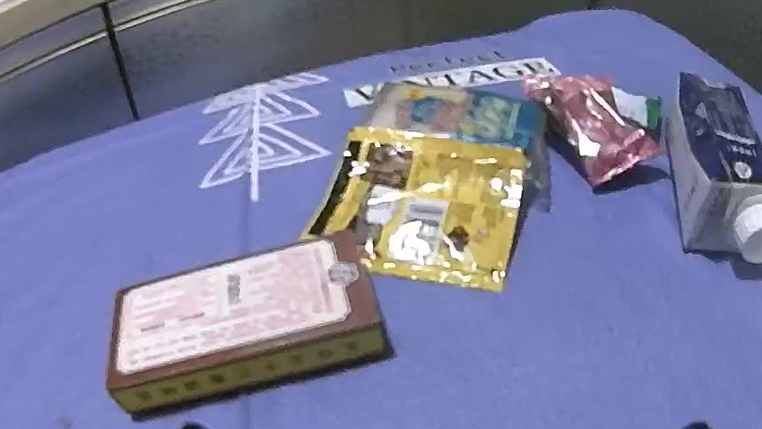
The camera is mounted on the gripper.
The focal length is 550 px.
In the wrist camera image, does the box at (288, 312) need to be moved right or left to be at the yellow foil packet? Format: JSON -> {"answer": "right"}
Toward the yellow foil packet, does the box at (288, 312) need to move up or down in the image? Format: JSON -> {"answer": "up"}
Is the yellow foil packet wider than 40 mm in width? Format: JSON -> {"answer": true}
